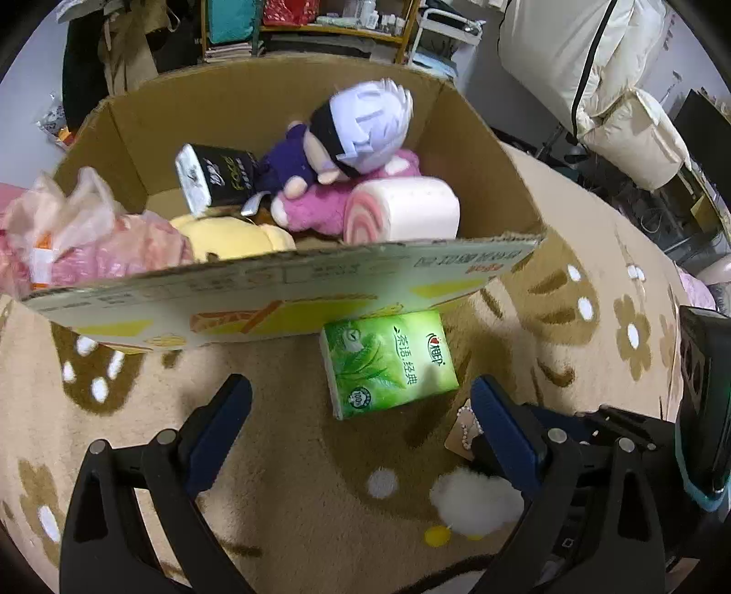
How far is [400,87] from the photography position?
13.2cm

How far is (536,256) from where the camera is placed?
255mm

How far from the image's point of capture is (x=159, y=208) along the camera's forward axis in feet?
0.594

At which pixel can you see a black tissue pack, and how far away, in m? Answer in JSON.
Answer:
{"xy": [214, 178], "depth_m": 0.138}

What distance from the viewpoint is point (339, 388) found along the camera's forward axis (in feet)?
0.463

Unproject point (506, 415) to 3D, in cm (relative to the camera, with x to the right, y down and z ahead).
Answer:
(4.8, 3.9, 7.9)

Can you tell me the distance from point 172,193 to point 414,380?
23.6cm

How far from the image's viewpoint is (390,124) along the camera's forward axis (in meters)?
0.126

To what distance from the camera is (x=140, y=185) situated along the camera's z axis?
0.539 feet

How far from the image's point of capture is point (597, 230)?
331mm

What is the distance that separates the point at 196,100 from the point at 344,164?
4.54 inches

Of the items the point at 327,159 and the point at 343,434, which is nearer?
the point at 327,159

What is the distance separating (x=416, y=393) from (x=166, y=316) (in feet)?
0.433

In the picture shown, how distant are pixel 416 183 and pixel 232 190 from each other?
109 mm

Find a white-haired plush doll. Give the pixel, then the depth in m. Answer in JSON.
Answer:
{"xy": [347, 133], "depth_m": 0.126}

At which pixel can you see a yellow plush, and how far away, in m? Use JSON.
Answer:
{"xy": [228, 237], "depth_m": 0.141}

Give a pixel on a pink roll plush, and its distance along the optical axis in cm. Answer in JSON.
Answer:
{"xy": [402, 214], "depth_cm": 13.2}

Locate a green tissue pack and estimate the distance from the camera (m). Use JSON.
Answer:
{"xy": [389, 361], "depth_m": 0.151}

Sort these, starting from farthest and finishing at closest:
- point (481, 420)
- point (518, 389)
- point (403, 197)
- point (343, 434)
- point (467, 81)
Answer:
point (467, 81), point (518, 389), point (343, 434), point (403, 197), point (481, 420)

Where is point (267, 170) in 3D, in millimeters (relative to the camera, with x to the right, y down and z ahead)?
(-61, -83, 163)

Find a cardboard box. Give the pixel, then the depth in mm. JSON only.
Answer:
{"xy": [284, 292], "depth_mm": 101}

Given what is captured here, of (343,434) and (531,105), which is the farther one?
(531,105)

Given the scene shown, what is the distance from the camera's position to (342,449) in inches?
6.11
